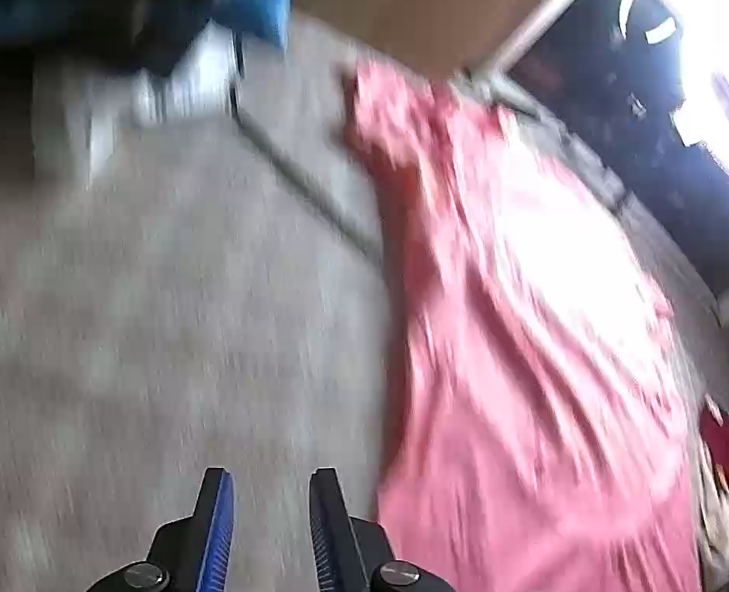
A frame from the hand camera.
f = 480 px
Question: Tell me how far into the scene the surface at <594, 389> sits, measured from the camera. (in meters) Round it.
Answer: About 0.37m.

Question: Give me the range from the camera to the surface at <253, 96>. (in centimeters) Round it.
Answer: 32cm, roughly.

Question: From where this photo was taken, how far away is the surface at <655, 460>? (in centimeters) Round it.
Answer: Its depth is about 39cm.

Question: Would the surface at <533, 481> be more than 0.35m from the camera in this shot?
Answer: no

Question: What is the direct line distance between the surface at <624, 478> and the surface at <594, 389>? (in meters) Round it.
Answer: Roughly 0.08m.

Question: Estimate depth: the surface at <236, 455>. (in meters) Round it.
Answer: The camera is 0.19m from the surface at <236, 455>.

